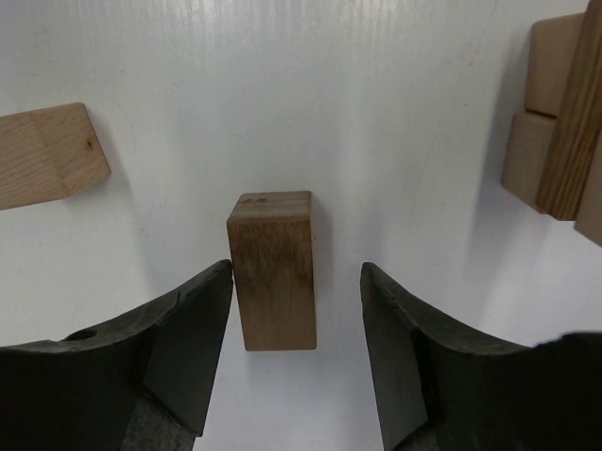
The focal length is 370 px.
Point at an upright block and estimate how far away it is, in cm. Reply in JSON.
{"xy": [273, 268], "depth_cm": 13.2}
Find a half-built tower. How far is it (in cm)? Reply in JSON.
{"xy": [555, 113], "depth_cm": 11.7}
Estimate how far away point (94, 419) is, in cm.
6.0
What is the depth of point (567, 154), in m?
0.107
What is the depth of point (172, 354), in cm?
8.7
